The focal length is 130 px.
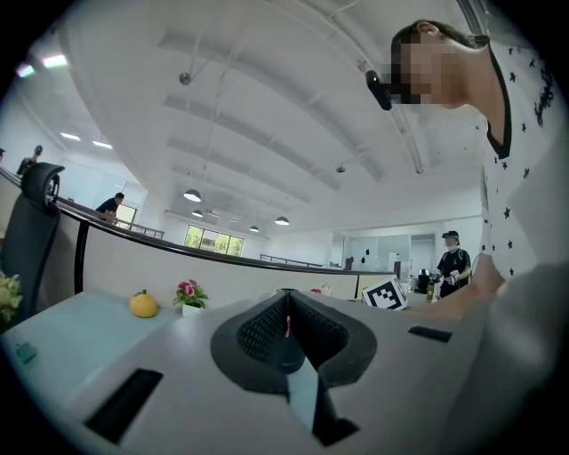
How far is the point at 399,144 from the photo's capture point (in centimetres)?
208.0

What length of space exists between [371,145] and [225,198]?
5.71 metres

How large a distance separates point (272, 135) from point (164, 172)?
4.47m

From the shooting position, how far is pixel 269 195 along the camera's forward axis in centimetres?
545.0

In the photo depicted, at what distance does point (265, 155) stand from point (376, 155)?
2.93 meters

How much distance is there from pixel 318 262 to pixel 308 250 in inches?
27.18

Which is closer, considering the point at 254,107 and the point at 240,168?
the point at 254,107

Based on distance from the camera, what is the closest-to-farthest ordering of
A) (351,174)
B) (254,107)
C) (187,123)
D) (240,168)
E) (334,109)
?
1. (334,109)
2. (254,107)
3. (187,123)
4. (351,174)
5. (240,168)

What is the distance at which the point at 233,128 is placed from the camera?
260.4 cm

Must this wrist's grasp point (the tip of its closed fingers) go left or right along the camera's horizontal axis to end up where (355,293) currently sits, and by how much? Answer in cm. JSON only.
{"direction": "right", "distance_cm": 64.1}

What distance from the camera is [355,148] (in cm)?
264.2

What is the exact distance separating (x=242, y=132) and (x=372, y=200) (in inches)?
154.83

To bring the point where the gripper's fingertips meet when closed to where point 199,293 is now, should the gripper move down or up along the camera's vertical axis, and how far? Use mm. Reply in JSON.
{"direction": "down", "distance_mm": 188}

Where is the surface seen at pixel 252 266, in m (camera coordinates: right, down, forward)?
(-0.153, 0.190, 0.604)

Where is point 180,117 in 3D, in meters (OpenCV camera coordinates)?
(-2.528, -2.613, 2.217)

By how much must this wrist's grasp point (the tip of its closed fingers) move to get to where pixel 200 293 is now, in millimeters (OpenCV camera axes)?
(-310, 189, 291)

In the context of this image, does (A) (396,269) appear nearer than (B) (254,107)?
No

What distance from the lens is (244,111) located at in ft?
7.44

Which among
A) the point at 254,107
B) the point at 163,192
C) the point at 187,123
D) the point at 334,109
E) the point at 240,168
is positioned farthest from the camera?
the point at 163,192

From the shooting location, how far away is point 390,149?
2.32m

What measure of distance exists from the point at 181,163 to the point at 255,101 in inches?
139.32

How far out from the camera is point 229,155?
145.29 inches

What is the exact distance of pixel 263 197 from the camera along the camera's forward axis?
5648 millimetres

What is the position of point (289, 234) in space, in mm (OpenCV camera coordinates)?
(171, 392, 6112)

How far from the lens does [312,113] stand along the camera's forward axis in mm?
1971

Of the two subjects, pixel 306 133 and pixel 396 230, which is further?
pixel 396 230

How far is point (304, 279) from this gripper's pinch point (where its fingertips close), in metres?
0.72
